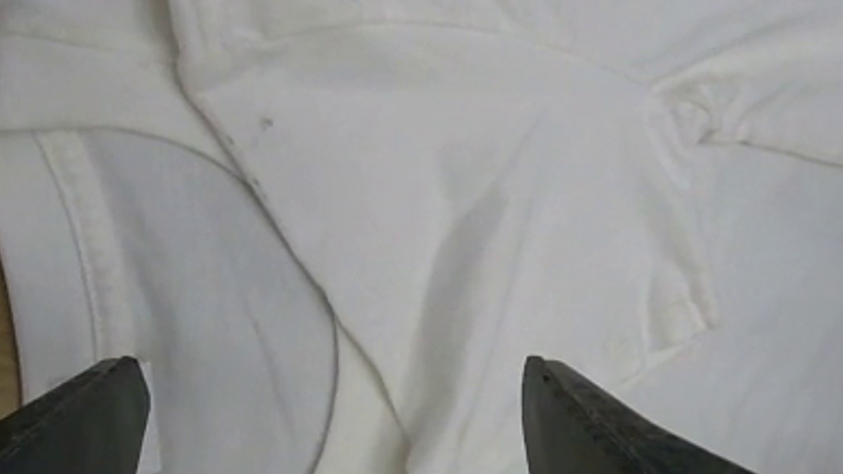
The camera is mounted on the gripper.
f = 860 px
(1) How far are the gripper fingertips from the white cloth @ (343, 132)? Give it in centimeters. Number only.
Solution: 13.0
